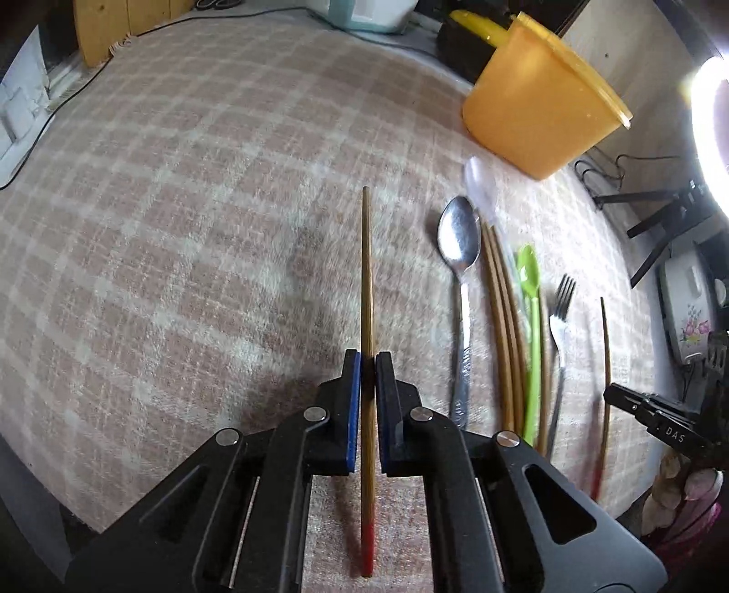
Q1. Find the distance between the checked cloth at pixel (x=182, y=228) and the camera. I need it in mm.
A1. Around 132 mm.

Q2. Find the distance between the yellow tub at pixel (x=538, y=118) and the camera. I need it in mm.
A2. Around 186 mm.

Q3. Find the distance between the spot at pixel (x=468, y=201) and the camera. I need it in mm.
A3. Around 184 mm.

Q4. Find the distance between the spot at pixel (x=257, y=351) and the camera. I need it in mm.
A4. Around 127 mm.

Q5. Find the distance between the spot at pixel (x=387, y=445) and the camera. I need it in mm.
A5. Around 68 mm.

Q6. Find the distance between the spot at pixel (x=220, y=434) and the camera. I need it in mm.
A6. Around 64 mm.

